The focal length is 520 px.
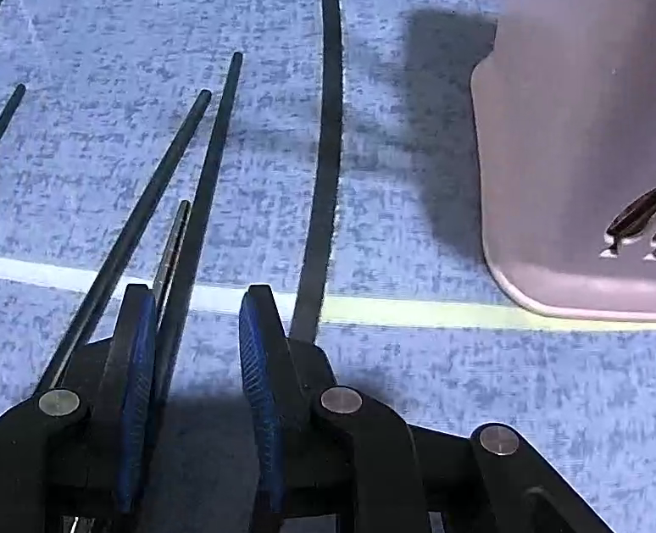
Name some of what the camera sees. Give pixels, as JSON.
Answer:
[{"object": "pink plastic basket", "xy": [647, 80]}]

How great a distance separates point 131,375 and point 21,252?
0.263 ft

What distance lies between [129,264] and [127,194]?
0.025 metres

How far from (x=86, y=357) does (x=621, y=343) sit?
0.130 meters

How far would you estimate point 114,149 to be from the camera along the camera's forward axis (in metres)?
0.155

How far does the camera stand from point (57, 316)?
0.128 metres

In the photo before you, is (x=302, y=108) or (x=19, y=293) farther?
(x=302, y=108)

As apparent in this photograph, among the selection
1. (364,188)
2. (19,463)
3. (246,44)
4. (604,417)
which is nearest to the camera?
(19,463)

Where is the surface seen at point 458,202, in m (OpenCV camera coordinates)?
(0.038, -0.017, 0.147)

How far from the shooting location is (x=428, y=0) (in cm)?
18.9

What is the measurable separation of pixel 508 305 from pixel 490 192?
0.034 m

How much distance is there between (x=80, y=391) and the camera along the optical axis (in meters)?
0.081

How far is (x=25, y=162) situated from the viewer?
6.00 inches

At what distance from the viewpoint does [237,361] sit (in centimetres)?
12.5

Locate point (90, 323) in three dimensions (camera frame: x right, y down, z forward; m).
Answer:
(-0.061, 0.017, 0.128)

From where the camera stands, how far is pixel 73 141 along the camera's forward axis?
0.514 ft

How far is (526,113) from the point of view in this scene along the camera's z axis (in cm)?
12.2
